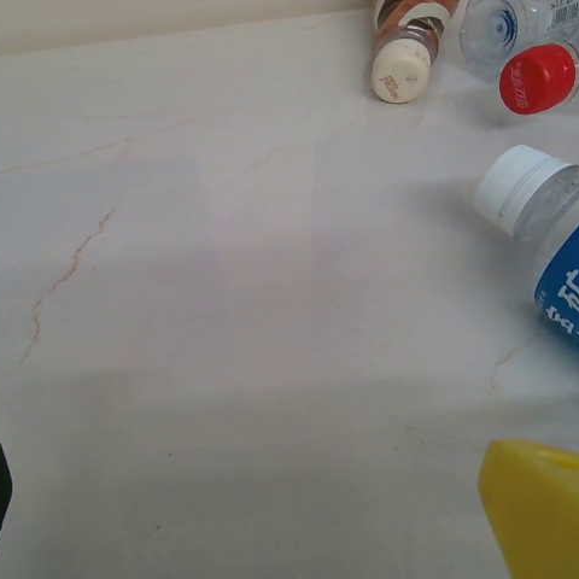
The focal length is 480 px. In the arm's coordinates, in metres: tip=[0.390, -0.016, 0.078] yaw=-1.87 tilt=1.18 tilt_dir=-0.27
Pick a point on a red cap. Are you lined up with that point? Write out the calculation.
Red cap: pixel (538, 79)
Where the gripper would land if lowered straight down: (261, 547)
Offset right in the picture ≈ 0.140 m
Offset up in the picture ≈ 0.183 m
Picture right, in the arm's axes = (cos(yaw), sin(yaw)) = (cos(-1.87), sin(-1.87)) = (-0.295, -0.956)
Picture up, in the arm's axes = (-sin(yaw), cos(yaw)) = (0.956, -0.295)
Move = offset right × picture right + offset up × picture up = 0.140 × (-0.295, -0.956) + 0.183 × (0.956, -0.295) = (0.134, -0.188) m
New position = tip + move = (0.390, -0.016) + (0.134, -0.188) = (0.524, -0.204) m
Length of the move = √(0.134² + (-0.188)²) = 0.231 m
Lined up (within 0.02 m)? 0.231 ≥ 0.02, so no
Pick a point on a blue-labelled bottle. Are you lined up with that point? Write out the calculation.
Blue-labelled bottle: pixel (536, 196)
Where the gripper would land if lowered straight down: (261, 547)
Offset right in the picture ≈ 0.104 m
Offset up in the picture ≈ 0.099 m
Picture right, in the arm's axes = (cos(yaw), sin(yaw)) = (cos(-1.87), sin(-1.87)) = (-0.295, -0.956)
Picture up, in the arm's axes = (-sin(yaw), cos(yaw)) = (0.956, -0.295)
Move = offset right × picture right + offset up × picture up = 0.104 × (-0.295, -0.956) + 0.099 × (0.956, -0.295) = (0.064, -0.129) m
New position = tip + move = (0.390, -0.016) + (0.064, -0.129) = (0.454, -0.145) m
Length of the move = √(0.064² + (-0.129)²) = 0.144 m
Lined up (within 0.02 m)? 0.144 ≥ 0.02, so no
